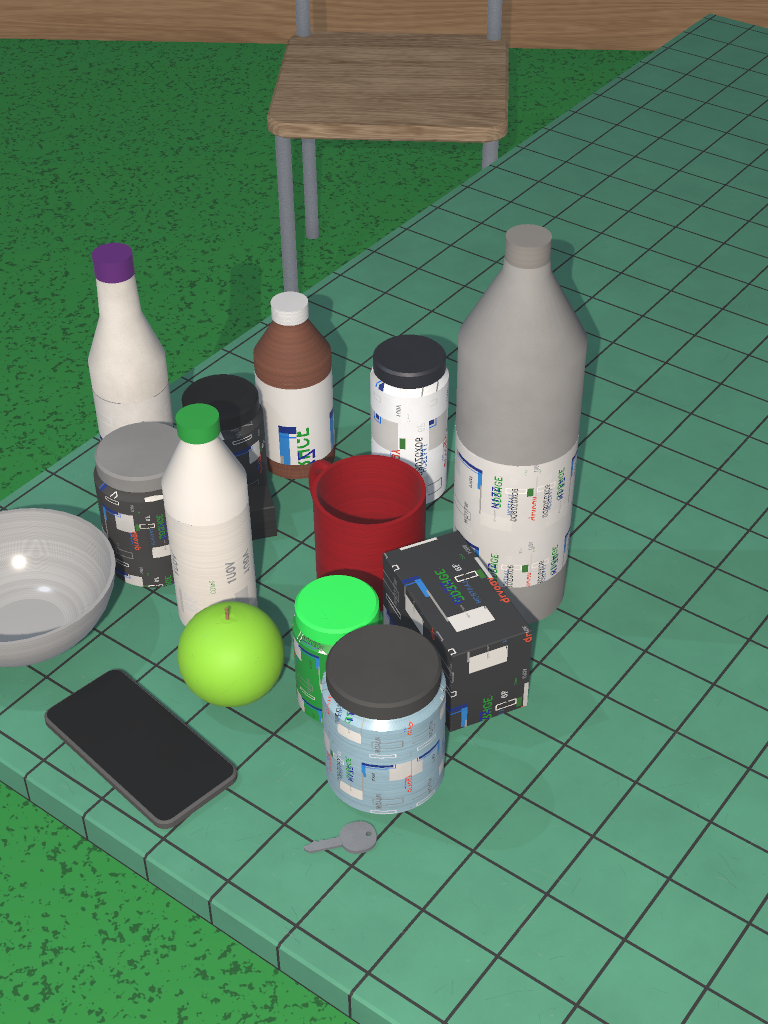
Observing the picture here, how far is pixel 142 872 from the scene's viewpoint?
3.335 feet

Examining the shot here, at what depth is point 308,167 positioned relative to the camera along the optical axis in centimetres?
324.2

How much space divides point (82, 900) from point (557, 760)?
116.4 centimetres

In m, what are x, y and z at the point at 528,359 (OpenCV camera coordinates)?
(0.095, -0.100, 1.008)

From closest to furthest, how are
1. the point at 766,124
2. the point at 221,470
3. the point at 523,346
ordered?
the point at 523,346, the point at 221,470, the point at 766,124

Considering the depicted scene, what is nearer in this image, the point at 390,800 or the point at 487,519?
the point at 390,800

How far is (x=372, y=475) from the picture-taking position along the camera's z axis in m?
1.19

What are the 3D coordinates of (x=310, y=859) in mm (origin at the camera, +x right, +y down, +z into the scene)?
(-48, 226, 998)

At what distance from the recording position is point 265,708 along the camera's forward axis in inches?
43.26

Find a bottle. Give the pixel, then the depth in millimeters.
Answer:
[520, 425], 1038 millimeters

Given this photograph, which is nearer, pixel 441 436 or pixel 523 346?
pixel 523 346

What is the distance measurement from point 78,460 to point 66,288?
197.7cm

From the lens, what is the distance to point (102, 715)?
3.557 ft

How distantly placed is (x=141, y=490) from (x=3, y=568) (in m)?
0.14

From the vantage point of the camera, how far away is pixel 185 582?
3.699 feet

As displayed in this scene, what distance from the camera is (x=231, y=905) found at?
97.1 cm

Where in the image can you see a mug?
(364, 502)

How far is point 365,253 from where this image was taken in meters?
1.58

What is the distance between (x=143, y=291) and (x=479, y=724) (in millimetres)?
2271
